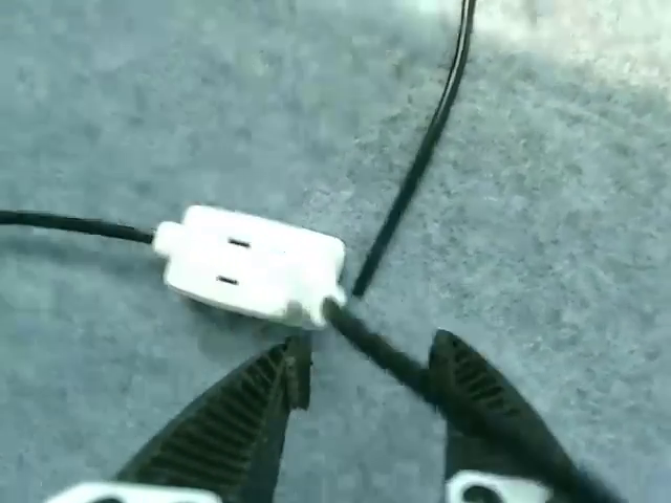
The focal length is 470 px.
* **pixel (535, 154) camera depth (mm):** 130
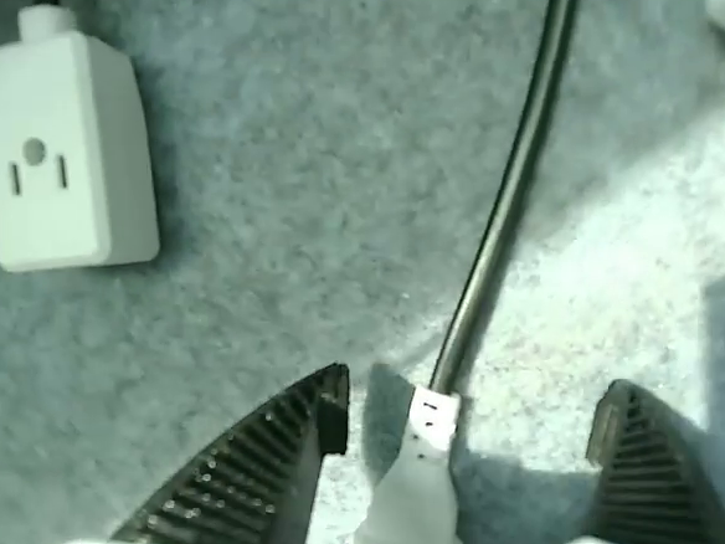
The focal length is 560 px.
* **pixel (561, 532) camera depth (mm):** 118
